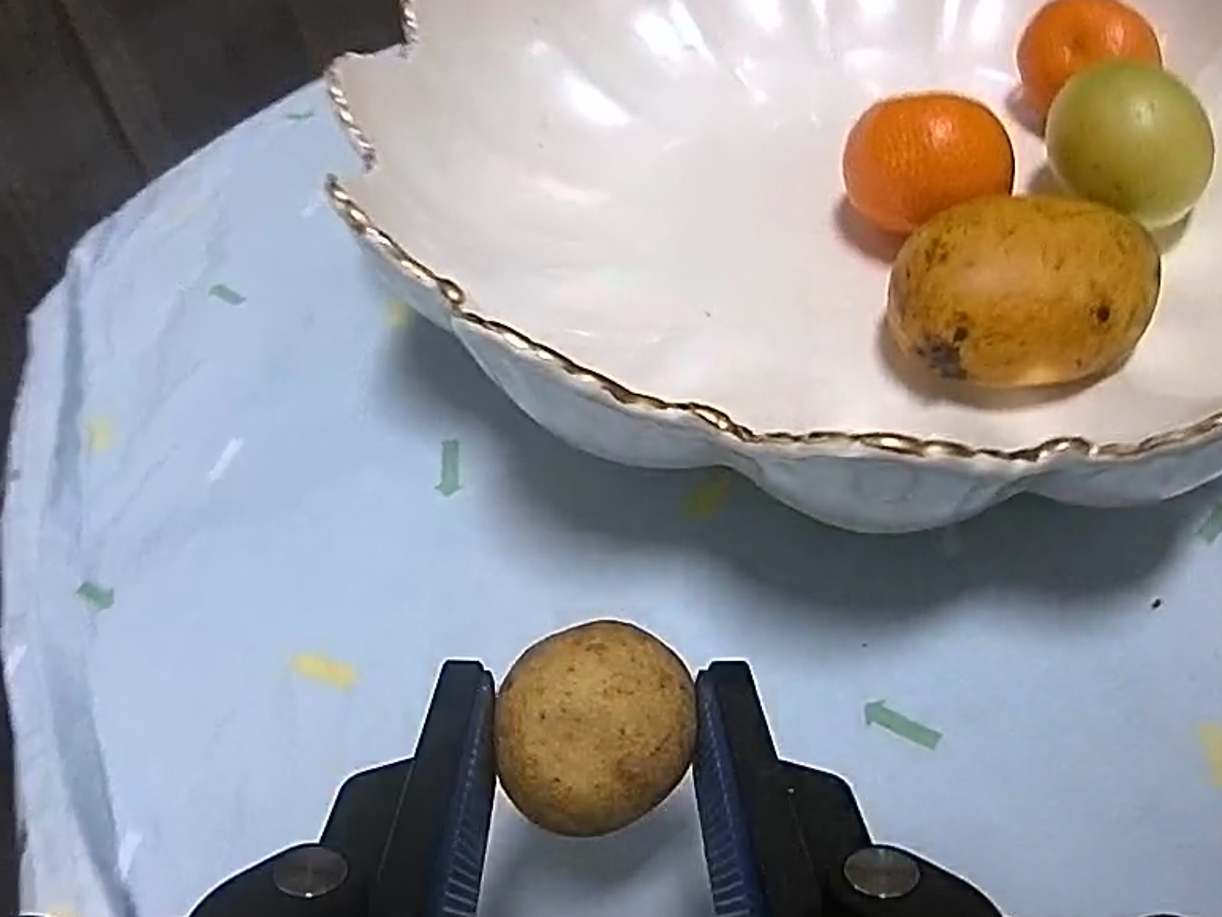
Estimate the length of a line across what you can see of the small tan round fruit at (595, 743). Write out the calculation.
Physical size ≈ 2.7 cm
Edge pixels: (589, 622), (600, 837)
Apparent size = √((600 − 589)² + (837 − 622)²) = 215 px
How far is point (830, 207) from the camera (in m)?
0.267
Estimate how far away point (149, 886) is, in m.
0.169
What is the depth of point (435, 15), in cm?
27.0
